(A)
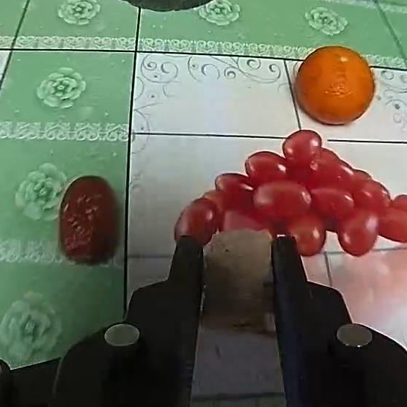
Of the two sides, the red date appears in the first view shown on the left.
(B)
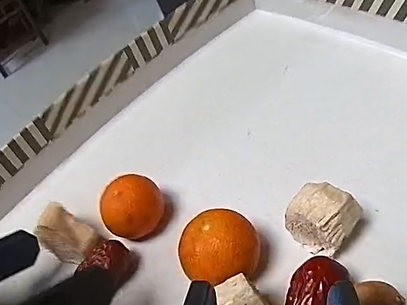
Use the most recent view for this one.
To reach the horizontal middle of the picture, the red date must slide left.
